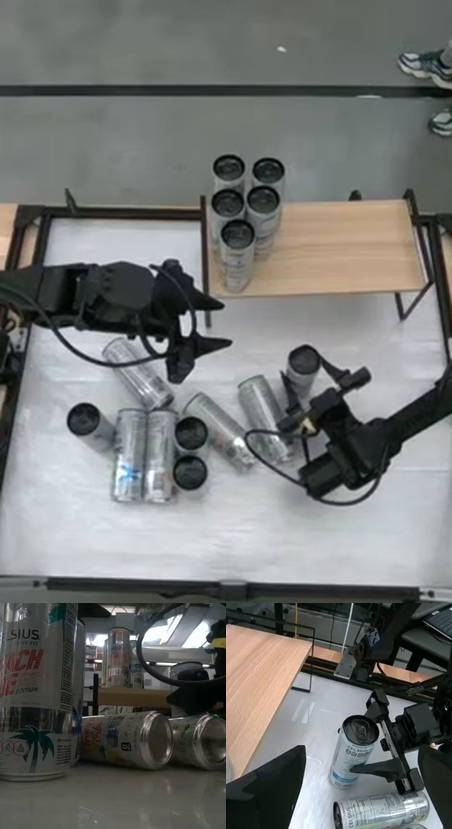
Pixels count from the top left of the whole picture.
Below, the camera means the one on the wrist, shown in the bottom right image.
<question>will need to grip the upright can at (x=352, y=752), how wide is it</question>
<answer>5.4 cm</answer>
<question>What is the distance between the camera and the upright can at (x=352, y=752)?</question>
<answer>29.6 cm</answer>
